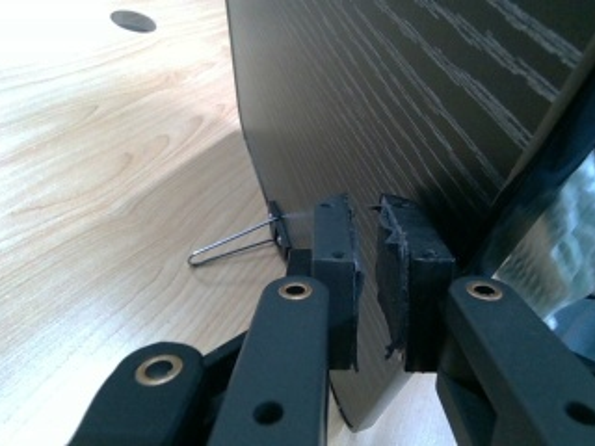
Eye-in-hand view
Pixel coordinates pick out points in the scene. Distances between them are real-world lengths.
How far is pixel (307, 318) away from pixel (432, 394)?
Answer:
About 256 mm, straight-line.
I need to know which is nearer the camera, pixel (343, 171) or pixel (32, 123).
Answer:
Pixel (343, 171) is the nearer one.
Is the gap between the camera and pixel (562, 170) smaller than 30 mm?
Answer:
Nope
Pixel (307, 318) is how far from the camera?
Answer:
67 mm or so.
Say the depth of pixel (51, 218).
Answer:
Somewhere near 281 mm.
Does pixel (439, 326) or pixel (432, 394) sit farther from the camera?
Answer:
Pixel (432, 394) lies farther out.
how far is it pixel (439, 326) to pixel (32, 123)
Answer:
They're about 360 mm apart.
